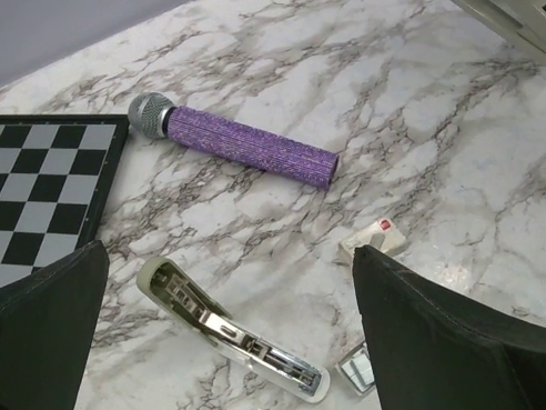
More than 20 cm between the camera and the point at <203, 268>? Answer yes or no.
yes
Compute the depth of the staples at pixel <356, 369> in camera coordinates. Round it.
approximately 35 cm
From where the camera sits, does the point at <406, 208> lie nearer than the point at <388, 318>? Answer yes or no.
no
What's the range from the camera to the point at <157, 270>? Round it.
approximately 30 cm
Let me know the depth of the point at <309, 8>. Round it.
approximately 61 cm
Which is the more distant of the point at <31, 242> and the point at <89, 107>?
the point at <89, 107>
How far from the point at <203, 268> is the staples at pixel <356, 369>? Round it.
approximately 16 cm
